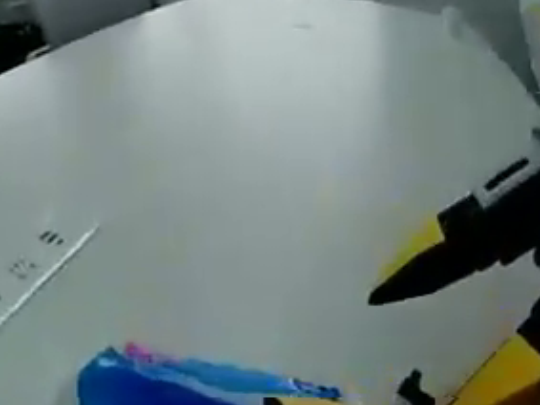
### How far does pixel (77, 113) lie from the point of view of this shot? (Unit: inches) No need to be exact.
22 inches

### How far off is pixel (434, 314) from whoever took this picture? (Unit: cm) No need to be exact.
29 centimeters

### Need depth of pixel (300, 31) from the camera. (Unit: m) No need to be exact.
0.97 meters

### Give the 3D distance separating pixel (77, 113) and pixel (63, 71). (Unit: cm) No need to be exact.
27 centimeters

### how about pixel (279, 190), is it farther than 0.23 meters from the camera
yes

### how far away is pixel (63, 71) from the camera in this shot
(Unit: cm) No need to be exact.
75 centimeters

